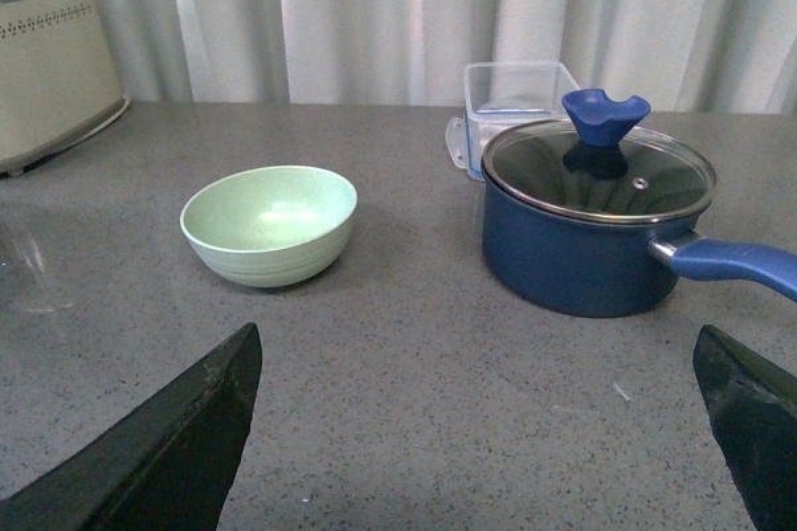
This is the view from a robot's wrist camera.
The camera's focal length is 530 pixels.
Aligning the TCP with the green bowl @ column 266, row 227 requires a shift to the left.
To be level with the green bowl @ column 266, row 227, the gripper must still advance 12.7 in.
